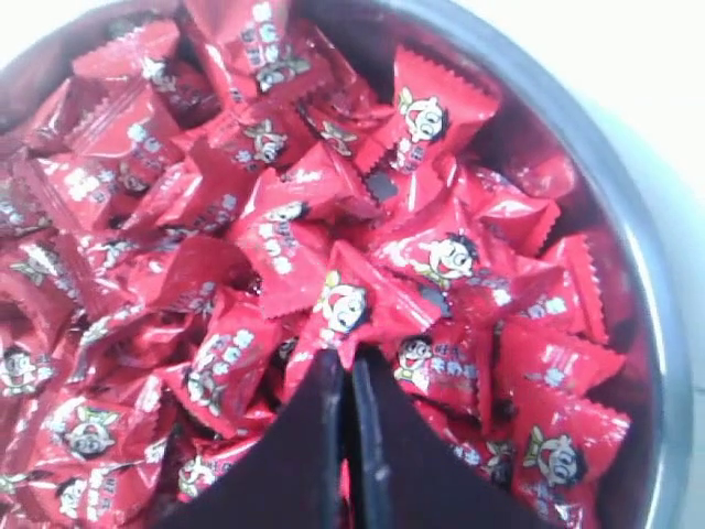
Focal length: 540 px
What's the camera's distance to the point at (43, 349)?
approx. 17.3 cm
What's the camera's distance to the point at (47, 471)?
approx. 17.5 cm
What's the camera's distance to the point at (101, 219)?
approx. 16.5 cm
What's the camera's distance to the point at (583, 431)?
approx. 13.5 cm
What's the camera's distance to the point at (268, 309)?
approx. 14.7 cm
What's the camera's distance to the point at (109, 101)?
approx. 15.4 cm
